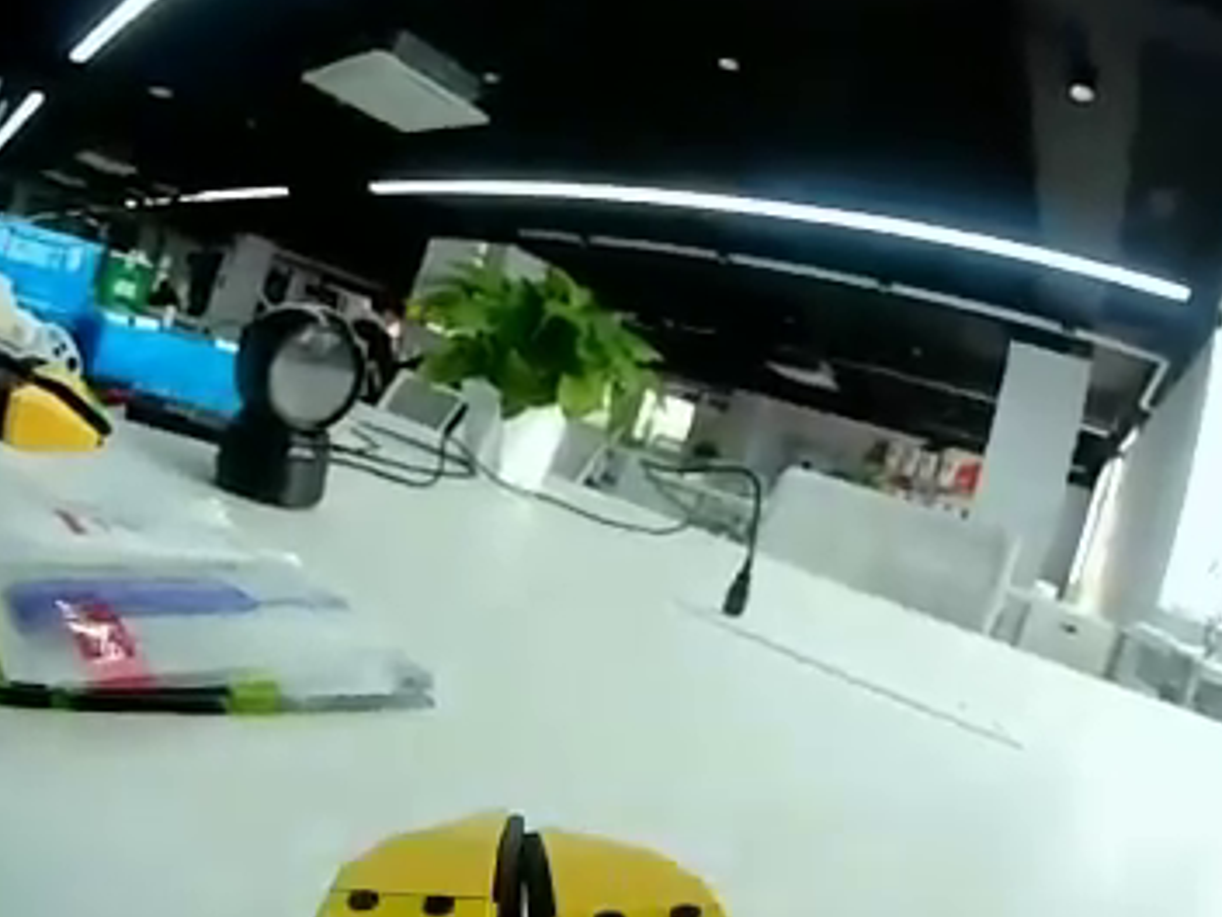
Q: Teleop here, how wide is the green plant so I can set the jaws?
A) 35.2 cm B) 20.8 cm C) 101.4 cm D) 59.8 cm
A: B) 20.8 cm
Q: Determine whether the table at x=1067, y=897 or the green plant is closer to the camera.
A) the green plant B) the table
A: B) the table
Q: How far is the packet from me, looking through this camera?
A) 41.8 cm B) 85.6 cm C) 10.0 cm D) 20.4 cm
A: D) 20.4 cm
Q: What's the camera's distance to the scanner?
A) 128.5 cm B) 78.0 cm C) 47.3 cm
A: C) 47.3 cm
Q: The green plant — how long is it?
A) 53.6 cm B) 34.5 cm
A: B) 34.5 cm
